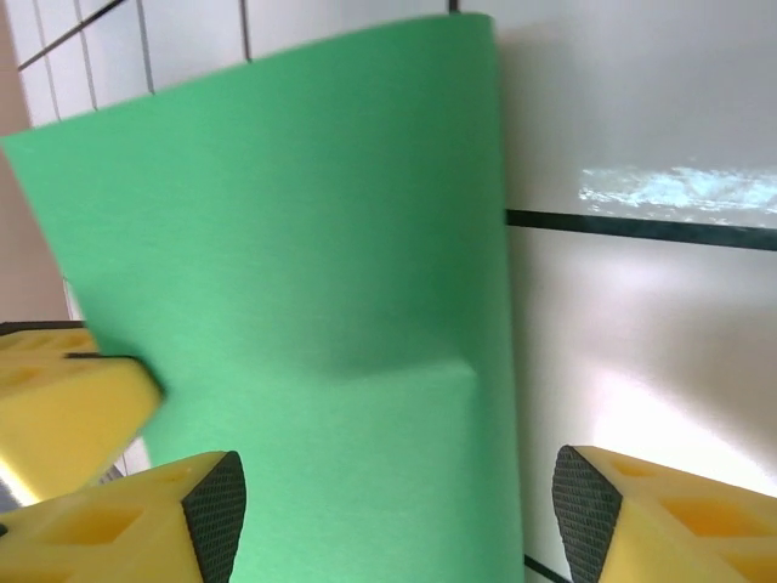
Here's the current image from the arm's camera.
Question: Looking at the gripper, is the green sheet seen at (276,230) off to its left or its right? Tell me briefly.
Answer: Left, I think.

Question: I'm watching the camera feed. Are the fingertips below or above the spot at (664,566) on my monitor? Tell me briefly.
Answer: In the frame, the fingertips are above the spot at (664,566).

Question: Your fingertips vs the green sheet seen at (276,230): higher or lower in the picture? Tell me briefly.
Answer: The fingertips are lower in the picture.

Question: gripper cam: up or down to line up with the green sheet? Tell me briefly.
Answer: Direction: up.

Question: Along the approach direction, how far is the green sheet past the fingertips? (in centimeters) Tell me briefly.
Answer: Around 3.3 centimeters to go.

